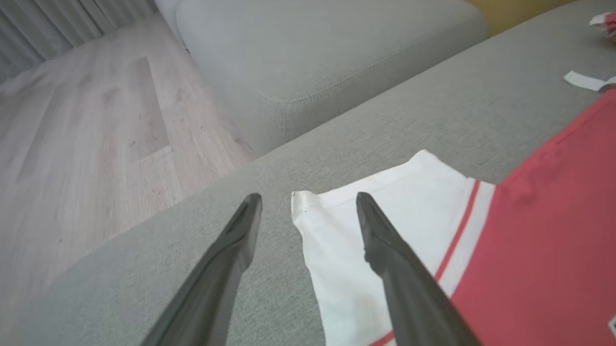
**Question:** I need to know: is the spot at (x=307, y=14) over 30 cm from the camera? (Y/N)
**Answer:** Y

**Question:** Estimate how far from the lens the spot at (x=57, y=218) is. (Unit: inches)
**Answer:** Approximately 31.5 in

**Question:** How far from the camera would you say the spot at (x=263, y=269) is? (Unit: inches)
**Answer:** Approximately 7.1 in

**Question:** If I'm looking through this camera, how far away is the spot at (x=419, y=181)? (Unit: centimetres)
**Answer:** Approximately 19.4 cm

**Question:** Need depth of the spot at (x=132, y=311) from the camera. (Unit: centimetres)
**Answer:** Approximately 18.2 cm

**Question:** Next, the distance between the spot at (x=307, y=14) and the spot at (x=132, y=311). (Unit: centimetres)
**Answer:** Approximately 60.5 cm

